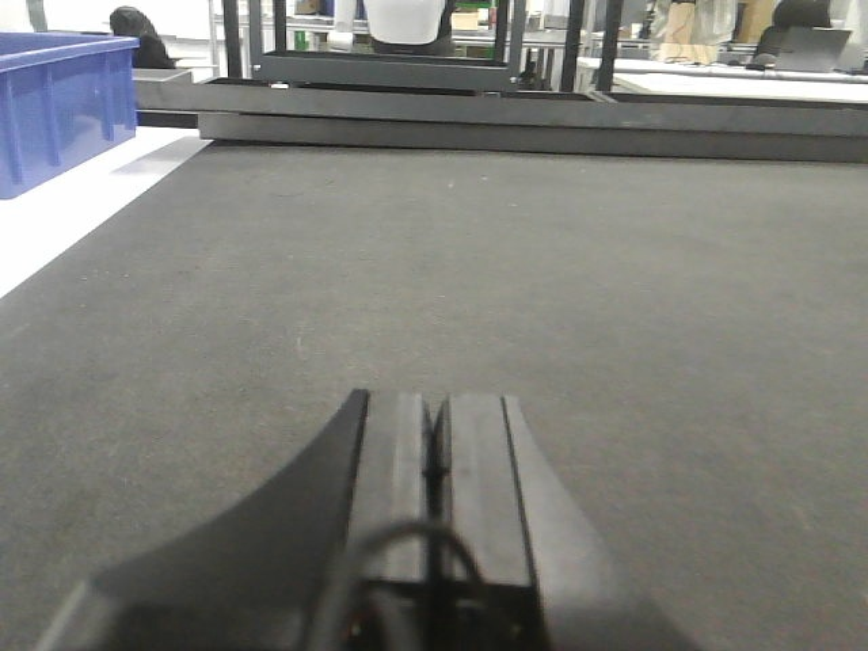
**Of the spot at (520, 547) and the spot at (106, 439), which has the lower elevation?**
spot at (106, 439)

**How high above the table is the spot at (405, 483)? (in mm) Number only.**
148

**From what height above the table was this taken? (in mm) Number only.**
209

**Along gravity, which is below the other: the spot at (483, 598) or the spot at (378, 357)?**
spot at (378, 357)

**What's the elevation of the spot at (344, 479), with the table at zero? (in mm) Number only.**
151

